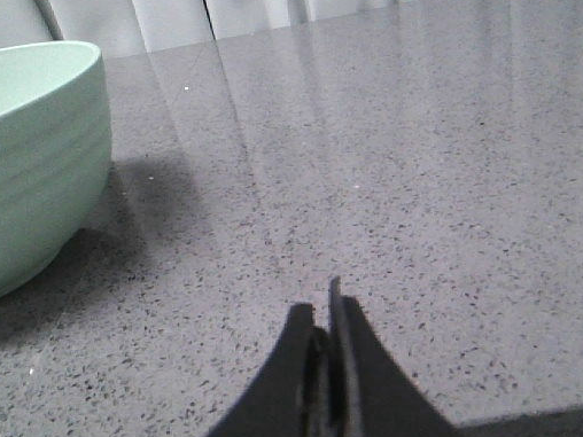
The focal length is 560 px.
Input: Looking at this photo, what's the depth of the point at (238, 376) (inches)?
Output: 8.6 inches
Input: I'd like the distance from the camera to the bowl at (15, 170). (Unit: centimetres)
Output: 23.8 centimetres
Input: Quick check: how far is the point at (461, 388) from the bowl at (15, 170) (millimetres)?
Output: 193 millimetres
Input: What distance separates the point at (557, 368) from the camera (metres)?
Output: 0.191 metres
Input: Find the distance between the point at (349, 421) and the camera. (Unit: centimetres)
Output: 7.5 centimetres
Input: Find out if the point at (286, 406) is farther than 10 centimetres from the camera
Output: No
